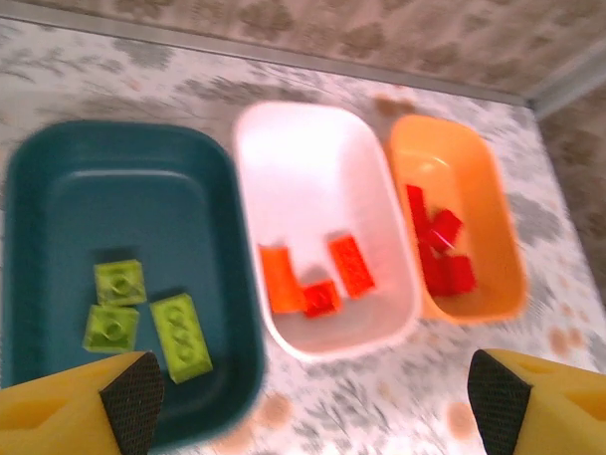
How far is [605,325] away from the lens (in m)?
0.588

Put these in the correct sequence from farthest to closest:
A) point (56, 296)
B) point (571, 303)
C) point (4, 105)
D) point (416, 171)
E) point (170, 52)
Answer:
1. point (571, 303)
2. point (416, 171)
3. point (170, 52)
4. point (4, 105)
5. point (56, 296)

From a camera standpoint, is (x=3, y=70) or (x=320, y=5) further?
(x=320, y=5)

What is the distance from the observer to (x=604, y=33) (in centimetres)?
60.0

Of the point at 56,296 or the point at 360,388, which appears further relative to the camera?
the point at 360,388

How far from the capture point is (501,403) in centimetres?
7.9

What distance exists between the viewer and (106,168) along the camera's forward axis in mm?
343

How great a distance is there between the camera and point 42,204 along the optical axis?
1.011ft

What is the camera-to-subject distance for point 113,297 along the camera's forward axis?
0.303m

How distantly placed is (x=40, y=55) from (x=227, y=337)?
1.036ft

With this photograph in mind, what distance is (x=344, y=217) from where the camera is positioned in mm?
444

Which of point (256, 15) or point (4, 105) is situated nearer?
point (4, 105)

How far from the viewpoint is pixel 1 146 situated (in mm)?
325

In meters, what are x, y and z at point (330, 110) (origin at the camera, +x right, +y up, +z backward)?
(0.029, 0.123, -0.406)

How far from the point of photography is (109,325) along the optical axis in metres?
0.296

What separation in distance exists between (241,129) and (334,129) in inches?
4.55

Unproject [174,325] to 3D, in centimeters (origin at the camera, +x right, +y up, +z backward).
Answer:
(-10.7, -8.1, -32.2)

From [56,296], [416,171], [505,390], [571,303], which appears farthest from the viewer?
[571,303]

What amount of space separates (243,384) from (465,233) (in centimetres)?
35.7

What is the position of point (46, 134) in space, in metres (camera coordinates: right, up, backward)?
(-0.186, 0.067, -0.281)

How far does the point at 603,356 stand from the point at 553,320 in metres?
0.107

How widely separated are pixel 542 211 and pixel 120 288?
0.616 meters

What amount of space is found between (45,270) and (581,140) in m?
0.823
